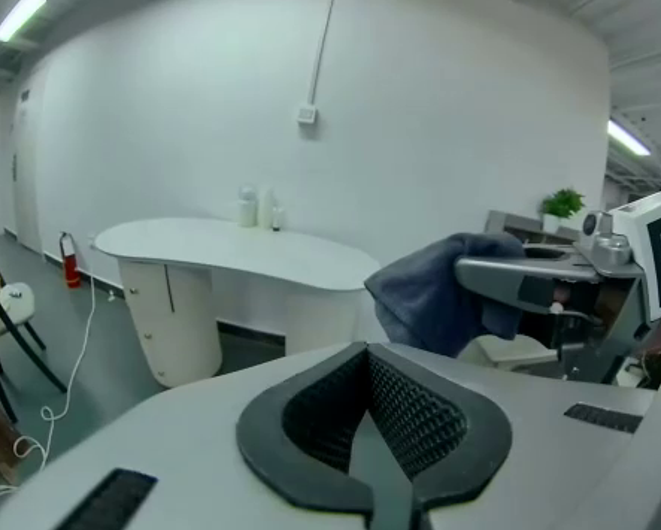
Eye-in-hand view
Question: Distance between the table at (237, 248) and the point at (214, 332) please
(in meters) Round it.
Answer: Somewhere around 0.53 meters.

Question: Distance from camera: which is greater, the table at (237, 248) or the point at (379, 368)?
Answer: The table at (237, 248), by depth.

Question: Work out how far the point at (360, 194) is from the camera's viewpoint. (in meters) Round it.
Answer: Approximately 1.06 meters.

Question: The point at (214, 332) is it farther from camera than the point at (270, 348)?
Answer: No

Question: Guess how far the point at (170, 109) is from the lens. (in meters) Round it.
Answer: 1.01 meters, roughly.

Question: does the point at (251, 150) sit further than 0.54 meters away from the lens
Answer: Yes

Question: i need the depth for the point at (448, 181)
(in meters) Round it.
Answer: About 0.98 meters from the camera.

